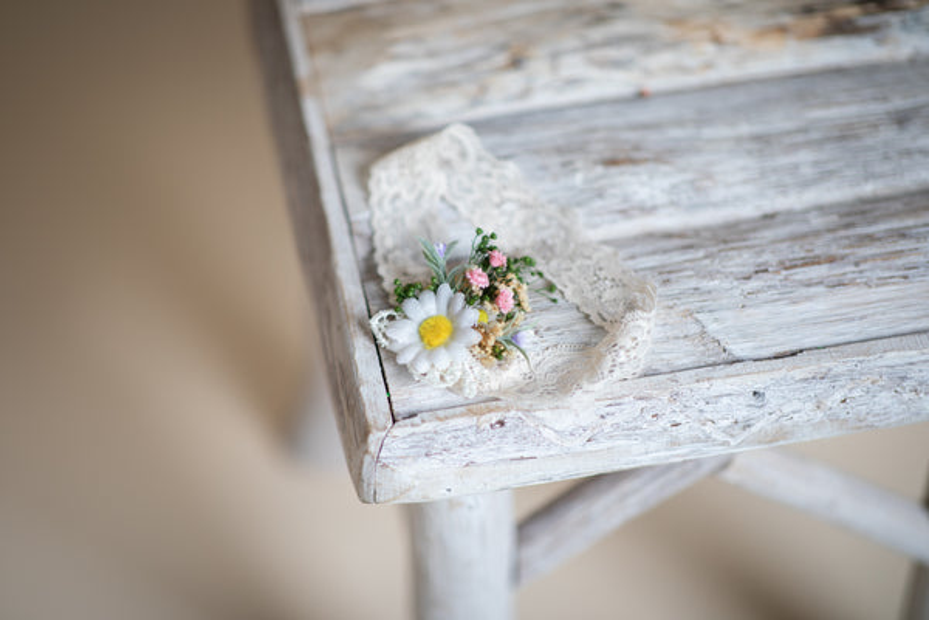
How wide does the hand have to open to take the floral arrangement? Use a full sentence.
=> The estimated width of the floral arrangement is 78 mm.
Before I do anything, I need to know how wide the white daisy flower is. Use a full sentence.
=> Side to side, the width of the white daisy flower is about 41 mm.
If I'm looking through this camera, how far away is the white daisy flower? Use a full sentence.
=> The camera is separated from the white daisy flower by 589 mm.
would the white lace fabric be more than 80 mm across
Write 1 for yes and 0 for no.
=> 1
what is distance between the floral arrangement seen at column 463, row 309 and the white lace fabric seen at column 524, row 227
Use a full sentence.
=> From the floral arrangement seen at column 463, row 309 to the white lace fabric seen at column 524, row 227 it is 93 mm.
